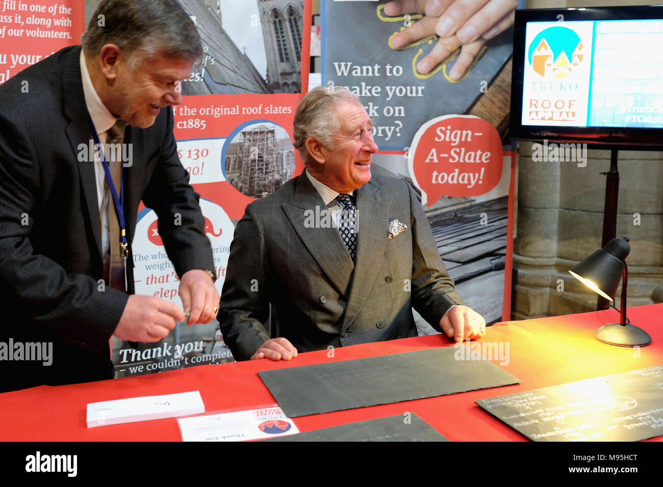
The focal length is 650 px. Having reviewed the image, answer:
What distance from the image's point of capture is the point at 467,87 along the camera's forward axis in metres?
4.28

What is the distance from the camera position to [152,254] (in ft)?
13.1

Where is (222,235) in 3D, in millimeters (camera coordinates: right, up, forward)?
(-693, 50, 4137)

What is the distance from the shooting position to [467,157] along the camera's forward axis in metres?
4.36

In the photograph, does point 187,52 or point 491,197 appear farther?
point 491,197

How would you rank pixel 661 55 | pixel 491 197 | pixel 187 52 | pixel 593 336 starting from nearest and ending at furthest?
pixel 187 52 < pixel 593 336 < pixel 661 55 < pixel 491 197

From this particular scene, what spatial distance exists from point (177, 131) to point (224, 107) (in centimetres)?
33

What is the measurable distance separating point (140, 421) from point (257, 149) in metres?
2.73

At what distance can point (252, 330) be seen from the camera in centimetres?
243

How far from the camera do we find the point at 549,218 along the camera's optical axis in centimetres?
487

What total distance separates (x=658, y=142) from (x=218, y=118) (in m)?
2.62

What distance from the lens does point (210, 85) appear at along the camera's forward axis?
13.1 ft

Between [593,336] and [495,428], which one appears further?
[593,336]

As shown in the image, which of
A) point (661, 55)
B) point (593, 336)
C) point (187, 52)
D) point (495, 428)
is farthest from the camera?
point (661, 55)

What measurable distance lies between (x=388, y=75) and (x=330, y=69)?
1.24 ft

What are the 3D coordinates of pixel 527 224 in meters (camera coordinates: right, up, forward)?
(1.47, 0.14, 4.91)

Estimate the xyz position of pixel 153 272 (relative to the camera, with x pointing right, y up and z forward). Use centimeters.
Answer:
(-109, -18, 399)

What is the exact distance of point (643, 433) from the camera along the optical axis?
1520mm

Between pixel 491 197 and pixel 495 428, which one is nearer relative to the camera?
pixel 495 428

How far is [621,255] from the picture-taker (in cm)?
214

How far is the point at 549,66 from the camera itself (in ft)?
12.9

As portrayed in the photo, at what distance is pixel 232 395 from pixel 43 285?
22.6 inches

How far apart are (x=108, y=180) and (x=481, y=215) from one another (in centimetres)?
298
